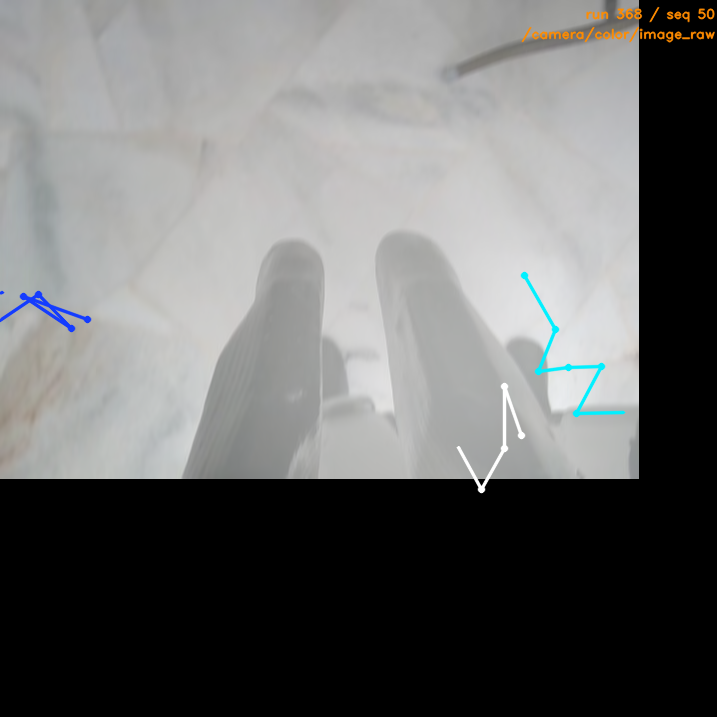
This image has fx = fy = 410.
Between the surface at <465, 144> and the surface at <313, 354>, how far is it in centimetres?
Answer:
~68.4 centimeters
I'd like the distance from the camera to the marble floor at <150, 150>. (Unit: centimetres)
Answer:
~69.7 centimeters
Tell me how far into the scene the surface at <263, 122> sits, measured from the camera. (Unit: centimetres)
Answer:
~69.4 centimeters
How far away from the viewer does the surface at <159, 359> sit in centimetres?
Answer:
~65.8 centimeters
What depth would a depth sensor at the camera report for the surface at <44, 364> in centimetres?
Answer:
~66.2 centimeters
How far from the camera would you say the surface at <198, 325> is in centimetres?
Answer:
~66.2 centimeters
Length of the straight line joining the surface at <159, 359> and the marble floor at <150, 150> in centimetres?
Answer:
~35.9 centimeters
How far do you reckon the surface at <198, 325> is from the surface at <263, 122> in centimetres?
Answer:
~36.3 centimeters
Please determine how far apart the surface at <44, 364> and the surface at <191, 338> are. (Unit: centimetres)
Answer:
~25.3 centimeters
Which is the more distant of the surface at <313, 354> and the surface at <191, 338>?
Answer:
The surface at <191, 338>
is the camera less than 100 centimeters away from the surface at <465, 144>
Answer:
Yes
